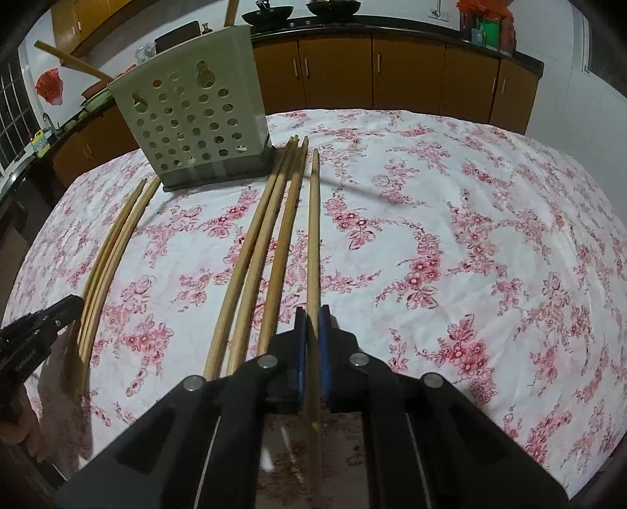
| point (339, 203) depth value | 18.6 cm |
| point (185, 278) depth value | 15.7 cm |
| point (142, 305) depth value | 14.7 cm |
| point (239, 427) depth value | 4.8 cm |
